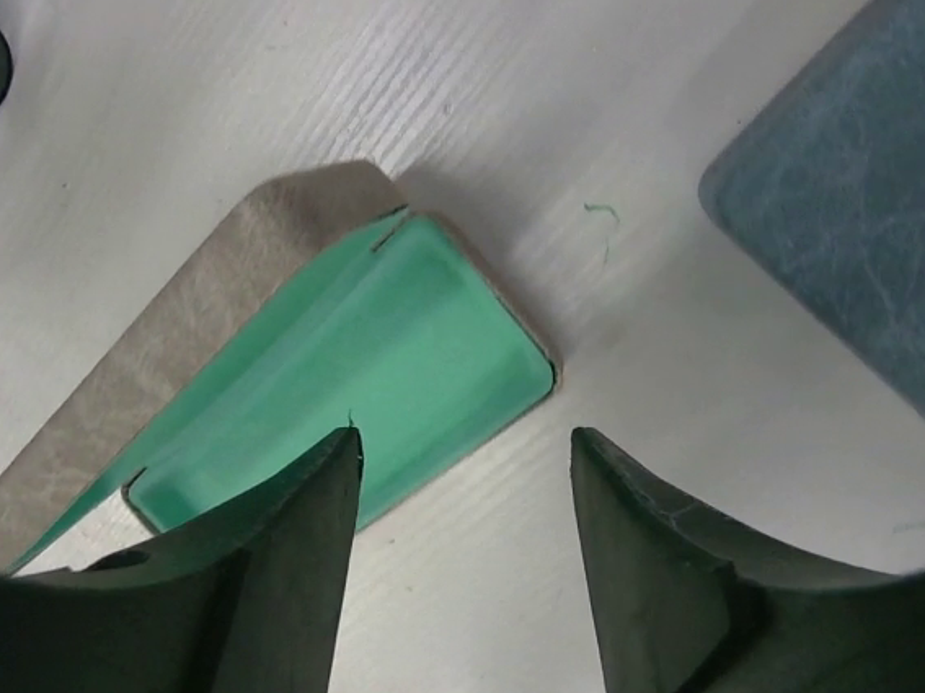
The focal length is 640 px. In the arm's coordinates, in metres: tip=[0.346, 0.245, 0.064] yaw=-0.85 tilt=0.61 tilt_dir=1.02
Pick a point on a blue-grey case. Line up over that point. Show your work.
Blue-grey case: at (855, 189)
Going straight down, the gripper lands at: (499, 371)
Offset right in the picture ≈ 0.082 m
Offset up in the picture ≈ 0.057 m
Picture right, in the arm's axes = (cos(yaw), sin(yaw)) = (cos(-0.85), sin(-0.85)) = (0.660, -0.751)
Picture up, in the arm's axes = (-sin(yaw), cos(yaw)) = (0.751, 0.660)
Move = offset right * picture right + offset up * picture up = 0.082 * (0.660, -0.751) + 0.057 * (0.751, 0.660) = (0.097, -0.024) m
New position = tip + move = (0.346, 0.245) + (0.097, -0.024) = (0.443, 0.221) m
Length of the move = sqrt(0.097^2 + (-0.024)^2) = 0.100 m
Already lined up (within 0.02 m)? 0.100 >= 0.02, so no
